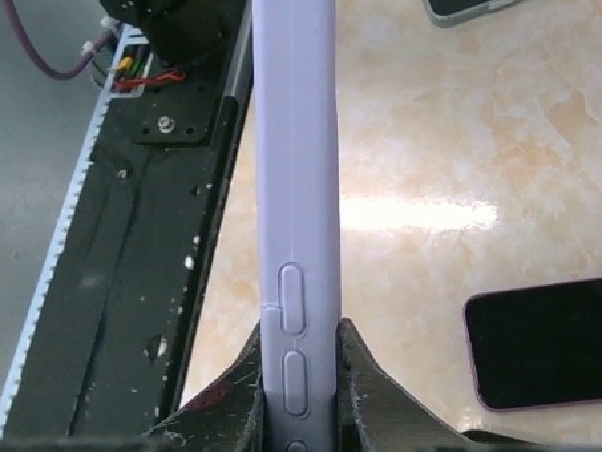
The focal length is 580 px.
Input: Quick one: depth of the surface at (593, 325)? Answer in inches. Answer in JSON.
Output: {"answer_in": 12.8}
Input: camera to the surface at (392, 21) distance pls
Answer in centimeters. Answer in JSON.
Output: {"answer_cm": 46.7}
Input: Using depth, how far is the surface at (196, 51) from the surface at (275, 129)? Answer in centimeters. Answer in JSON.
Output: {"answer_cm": 41.8}
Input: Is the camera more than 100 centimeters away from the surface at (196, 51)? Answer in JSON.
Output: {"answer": false}
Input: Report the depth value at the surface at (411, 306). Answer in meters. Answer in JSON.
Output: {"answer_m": 0.367}
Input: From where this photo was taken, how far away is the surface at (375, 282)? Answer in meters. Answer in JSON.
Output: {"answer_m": 0.381}
